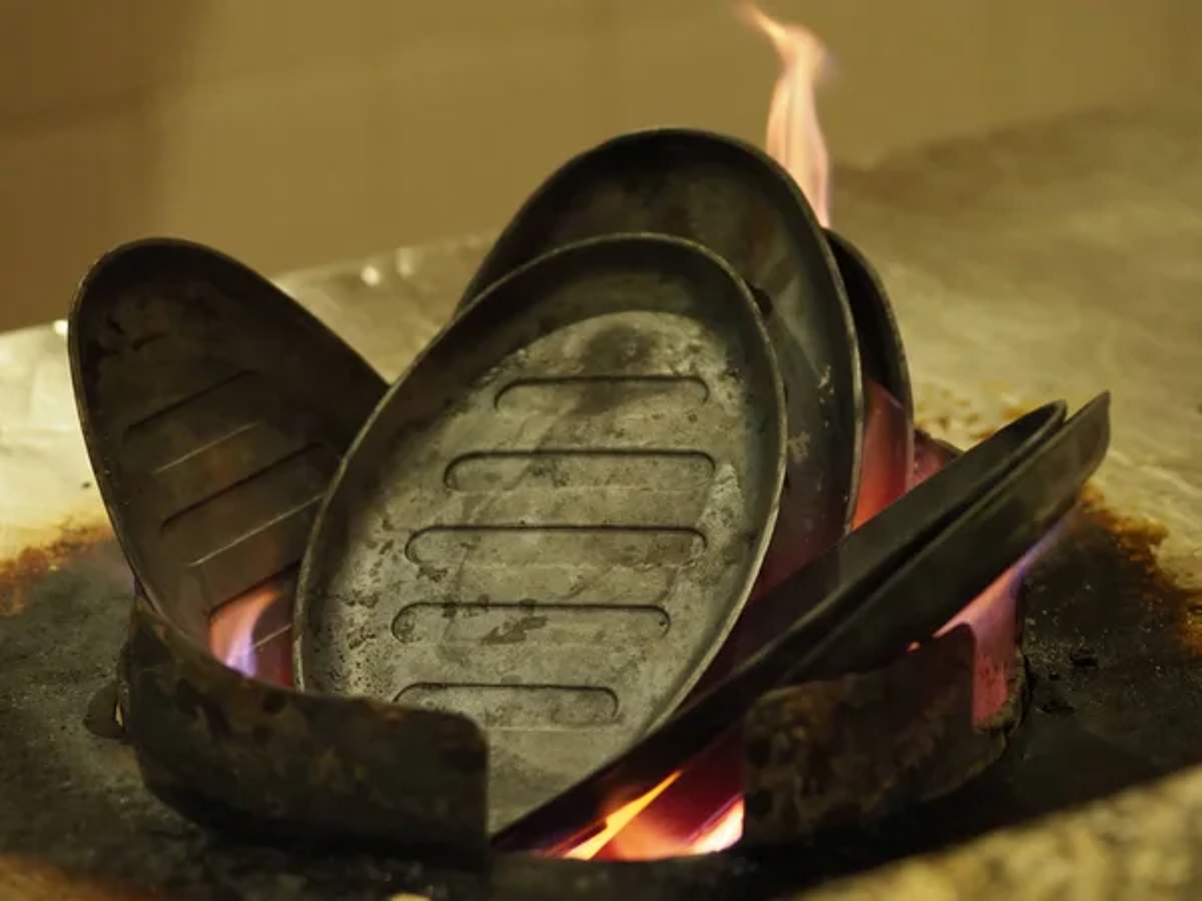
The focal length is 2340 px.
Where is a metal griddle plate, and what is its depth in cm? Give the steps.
Location: (555, 509)
Endpoints: (399, 761), (716, 257)
Span in pixels = sqrt((716 - 399)**2 + (761 - 257)**2) = 595 px
Physical span ~ 23.0 cm
Distance from the camera = focal length * physical span / span in pixels = 2340 * 23.0 / 595 = 90.5 cm
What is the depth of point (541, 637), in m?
0.862
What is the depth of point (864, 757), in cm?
75.9
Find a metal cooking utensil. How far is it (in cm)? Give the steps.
Location: (866, 599)
Endpoints: (499, 845), (1106, 419)
Span in pixels = sqrt((1106 - 499)**2 + (845 - 419)**2) = 742 px
Physical span ~ 24.0 cm
Distance from the camera = focal length * physical span / span in pixels = 2340 * 24.0 / 742 = 75.7 cm
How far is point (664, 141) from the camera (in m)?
0.986
